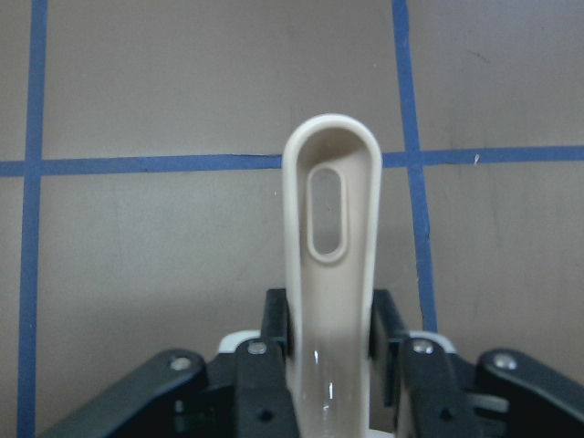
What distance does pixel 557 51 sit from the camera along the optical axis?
296mm

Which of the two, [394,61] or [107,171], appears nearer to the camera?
[107,171]

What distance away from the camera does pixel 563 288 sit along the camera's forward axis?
0.267 metres

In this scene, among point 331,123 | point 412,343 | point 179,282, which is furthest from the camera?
point 179,282

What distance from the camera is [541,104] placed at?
0.289 meters

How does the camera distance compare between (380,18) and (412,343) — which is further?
(380,18)

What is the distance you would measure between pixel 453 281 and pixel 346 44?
0.573ft

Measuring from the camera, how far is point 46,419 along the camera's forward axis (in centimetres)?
24.1

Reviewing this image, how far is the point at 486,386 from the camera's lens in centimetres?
10.2

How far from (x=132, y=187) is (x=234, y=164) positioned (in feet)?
0.215

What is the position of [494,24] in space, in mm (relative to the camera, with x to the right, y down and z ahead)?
(140, -137, 298)

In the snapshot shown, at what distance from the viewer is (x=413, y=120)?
0.283 metres

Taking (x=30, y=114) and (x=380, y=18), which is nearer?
(x=30, y=114)

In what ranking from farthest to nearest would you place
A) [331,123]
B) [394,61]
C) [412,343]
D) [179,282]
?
1. [394,61]
2. [179,282]
3. [331,123]
4. [412,343]

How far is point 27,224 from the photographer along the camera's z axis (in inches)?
10.25

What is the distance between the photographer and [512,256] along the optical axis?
269mm

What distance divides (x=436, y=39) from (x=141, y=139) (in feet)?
0.696

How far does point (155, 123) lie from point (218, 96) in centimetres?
4.5

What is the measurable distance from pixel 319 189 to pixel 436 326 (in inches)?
4.36

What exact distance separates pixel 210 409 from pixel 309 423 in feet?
0.241

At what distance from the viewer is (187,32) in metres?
0.289

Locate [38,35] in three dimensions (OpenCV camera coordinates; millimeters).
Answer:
(-174, -124, 284)

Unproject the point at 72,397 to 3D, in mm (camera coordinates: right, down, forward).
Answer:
(-130, 104, 244)
